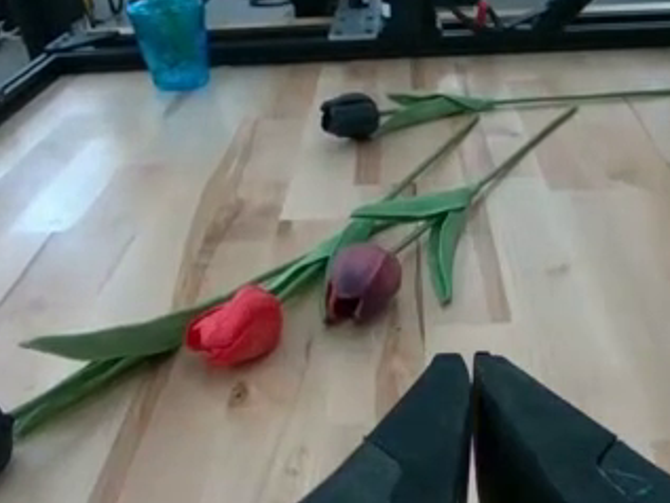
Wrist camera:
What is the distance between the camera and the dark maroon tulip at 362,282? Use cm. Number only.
34.0
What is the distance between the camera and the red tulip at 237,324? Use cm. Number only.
31.9
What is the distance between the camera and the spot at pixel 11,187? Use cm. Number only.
52.1
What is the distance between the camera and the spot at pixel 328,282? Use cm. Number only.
35.0
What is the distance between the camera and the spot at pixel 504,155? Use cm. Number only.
49.6
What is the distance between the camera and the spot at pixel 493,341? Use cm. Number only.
32.3
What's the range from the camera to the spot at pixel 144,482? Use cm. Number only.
27.5
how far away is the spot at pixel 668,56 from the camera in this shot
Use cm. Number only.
65.9
